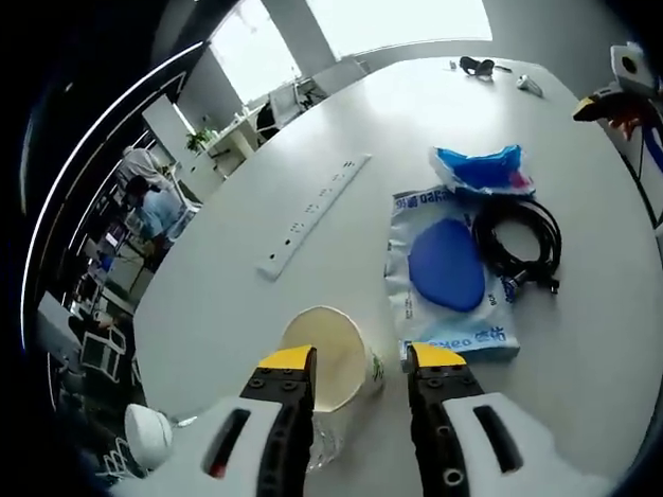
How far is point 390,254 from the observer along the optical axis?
23.8 centimetres

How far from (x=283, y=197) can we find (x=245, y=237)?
0.114 metres

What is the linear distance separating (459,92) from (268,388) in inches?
31.13

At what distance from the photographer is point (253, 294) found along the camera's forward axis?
318 millimetres

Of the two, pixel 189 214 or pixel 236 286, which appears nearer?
pixel 236 286

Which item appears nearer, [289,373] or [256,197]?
[289,373]

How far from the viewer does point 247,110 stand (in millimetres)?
2706

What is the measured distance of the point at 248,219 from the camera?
0.469 m

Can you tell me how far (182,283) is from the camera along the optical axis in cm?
46.1

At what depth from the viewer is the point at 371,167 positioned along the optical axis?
384mm

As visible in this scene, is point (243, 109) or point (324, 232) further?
point (243, 109)

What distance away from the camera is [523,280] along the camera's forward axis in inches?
5.76

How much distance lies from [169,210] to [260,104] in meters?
2.685

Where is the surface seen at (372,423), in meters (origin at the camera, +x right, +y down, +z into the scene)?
(0.032, 0.155, 0.152)

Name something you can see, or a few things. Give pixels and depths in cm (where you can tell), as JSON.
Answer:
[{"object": "coiled black cable", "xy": [520, 244]}, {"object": "flat pouch", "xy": [452, 270], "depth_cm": 19.4}, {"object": "blue bag", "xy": [478, 169], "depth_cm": 22.4}, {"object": "white power strip", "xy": [311, 215], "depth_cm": 36.6}, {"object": "paper cup", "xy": [330, 366]}, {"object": "counter", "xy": [237, 311], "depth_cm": 31.3}]

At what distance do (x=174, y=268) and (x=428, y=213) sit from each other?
2.189 ft

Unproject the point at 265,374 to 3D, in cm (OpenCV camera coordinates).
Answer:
(-2.9, 5.1, 7.9)

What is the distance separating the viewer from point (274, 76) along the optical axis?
103.71 inches
